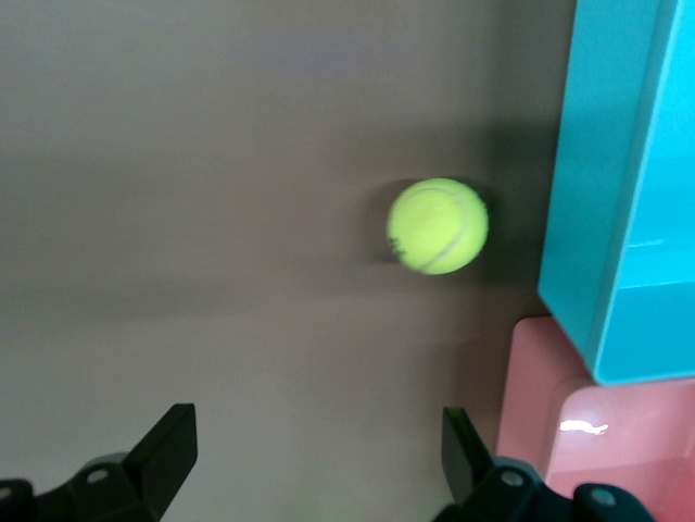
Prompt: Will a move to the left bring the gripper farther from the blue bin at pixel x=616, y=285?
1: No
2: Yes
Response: 2: Yes

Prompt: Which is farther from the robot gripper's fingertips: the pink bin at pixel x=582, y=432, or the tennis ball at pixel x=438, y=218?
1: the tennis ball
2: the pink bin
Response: 2: the pink bin

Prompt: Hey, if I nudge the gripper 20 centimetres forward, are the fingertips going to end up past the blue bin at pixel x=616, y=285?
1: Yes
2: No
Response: 1: Yes

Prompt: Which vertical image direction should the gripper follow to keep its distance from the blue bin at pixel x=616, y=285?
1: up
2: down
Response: 2: down

